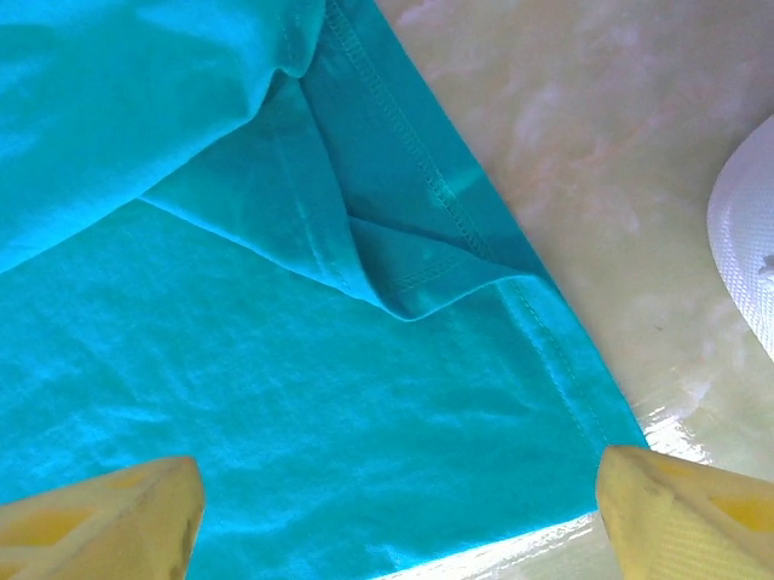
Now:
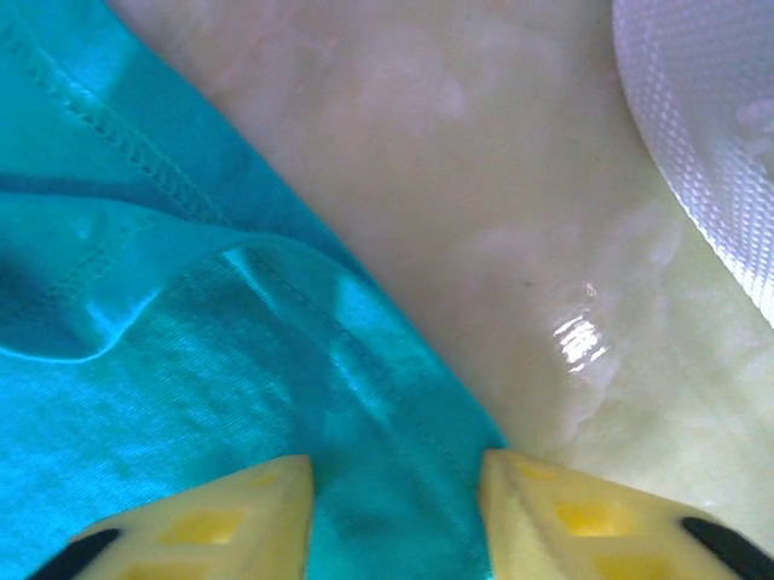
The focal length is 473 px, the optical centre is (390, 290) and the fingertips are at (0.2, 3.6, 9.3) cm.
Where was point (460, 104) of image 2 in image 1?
[637, 227]
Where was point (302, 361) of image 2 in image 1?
[520, 348]
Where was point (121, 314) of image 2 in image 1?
[445, 300]
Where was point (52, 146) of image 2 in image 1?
[422, 212]
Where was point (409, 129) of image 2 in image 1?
[607, 234]
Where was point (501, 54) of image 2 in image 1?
[662, 206]
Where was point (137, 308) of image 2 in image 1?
[454, 299]
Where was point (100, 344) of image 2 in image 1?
[419, 314]
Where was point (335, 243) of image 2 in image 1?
[555, 285]
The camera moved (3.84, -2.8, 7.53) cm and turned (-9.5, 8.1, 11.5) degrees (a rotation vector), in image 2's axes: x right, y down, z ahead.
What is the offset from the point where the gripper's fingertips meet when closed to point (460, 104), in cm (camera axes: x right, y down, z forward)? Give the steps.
Match in image 1: (637, 227)
Lens distortion: small
With the camera's turn undone = (637, 227) rotated by (9.5, -8.1, -11.5) degrees = (542, 110)
Parallax in x = 542 − 460 = 82 px
Pixels from centre = 542 − 390 = 152 px
Depth = (focal length × move right − pixels from centre × move ahead) / parallax = (473 × 3.84 − 152 × 7.53) / 82 = (1816.32 − 1144.56) / 82 = 671.76 / 82 = 8.2 cm
Right of the camera = (x − centre x) × depth / focal length = (460 − 390) × 8.2 / 473 = 1.2 cm
Down from the camera = (y − centre y) × depth / focal length = (104 − 290) × 8.2 / 473 = -3.2 cm
From the fingertips = (right, down, depth) − fingertips = (1.2, -3.2, 8.2) − (0.2, 3.6, 9.3) = (1.0, -6.8, -1.1) cm
Between the fingers? no
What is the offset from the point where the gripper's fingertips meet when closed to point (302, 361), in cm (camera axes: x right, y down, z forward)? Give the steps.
Match in image 1: (520, 348)
Lens distortion: small
With the camera's turn undone = (520, 348) rotated by (9.5, -8.1, -11.5) degrees = (451, 249)
Parallax in x = 451 − 302 = 149 px
Pixels from centre = 451 − 390 = 61 px
Depth = (focal length × move right − pixels from centre × move ahead) / parallax = (473 × 3.84 − 61 × 7.53) / 149 = (1816.32 − 459.33) / 149 = 1356.99 / 149 = 9.1 cm
Right of the camera = (x − centre x) × depth / focal length = (302 − 390) × 9.1 / 473 = -1.7 cm
Down from the camera = (y − centre y) × depth / focal length = (361 − 290) × 9.1 / 473 = 1.4 cm
From the fingertips = (right, down, depth) − fingertips = (-1.7, 1.4, 9.1) − (0.2, 3.6, 9.3) = (-1.9, -2.2, -0.2) cm
Between the fingers? no
